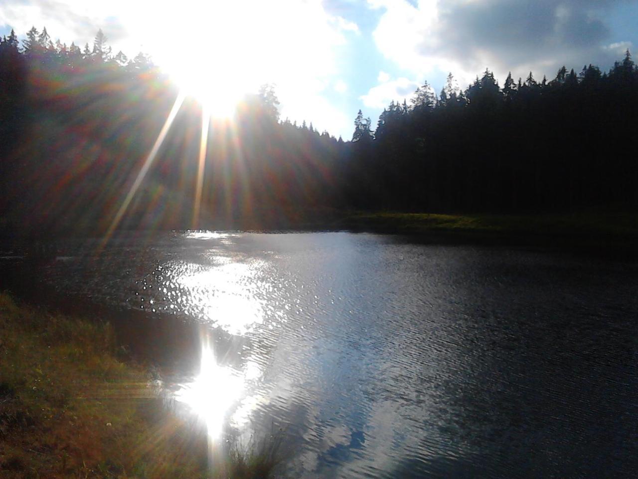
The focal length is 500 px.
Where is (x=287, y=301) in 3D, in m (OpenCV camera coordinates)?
(-1.48, 2.96, 23.72)

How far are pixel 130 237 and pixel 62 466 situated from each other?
50.5 metres

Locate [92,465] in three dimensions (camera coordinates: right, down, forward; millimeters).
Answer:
(-3468, 3461, 7621)

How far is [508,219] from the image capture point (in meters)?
67.5

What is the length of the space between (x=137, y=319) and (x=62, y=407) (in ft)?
36.7

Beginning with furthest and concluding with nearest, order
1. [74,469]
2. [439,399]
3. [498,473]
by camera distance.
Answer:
[439,399], [498,473], [74,469]

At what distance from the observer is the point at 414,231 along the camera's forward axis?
224 ft

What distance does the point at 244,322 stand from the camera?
20.2 meters

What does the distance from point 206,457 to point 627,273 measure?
3246cm

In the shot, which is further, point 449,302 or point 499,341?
point 449,302

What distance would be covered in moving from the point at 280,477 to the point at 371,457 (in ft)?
6.68

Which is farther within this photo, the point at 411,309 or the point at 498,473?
the point at 411,309

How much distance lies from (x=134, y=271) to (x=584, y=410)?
2683cm

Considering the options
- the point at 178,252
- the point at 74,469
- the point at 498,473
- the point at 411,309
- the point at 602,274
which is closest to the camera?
the point at 74,469

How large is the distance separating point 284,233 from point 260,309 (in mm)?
40316

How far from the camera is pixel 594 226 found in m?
58.8

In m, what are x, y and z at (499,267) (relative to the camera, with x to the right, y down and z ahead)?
(12.64, 1.93, 34.81)

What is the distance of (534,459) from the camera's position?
10.1 m

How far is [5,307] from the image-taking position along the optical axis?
1878 centimetres

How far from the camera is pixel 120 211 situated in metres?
71.6

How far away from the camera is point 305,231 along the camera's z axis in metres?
66.4

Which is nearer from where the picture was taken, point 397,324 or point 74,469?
point 74,469

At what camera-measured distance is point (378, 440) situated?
10656 millimetres
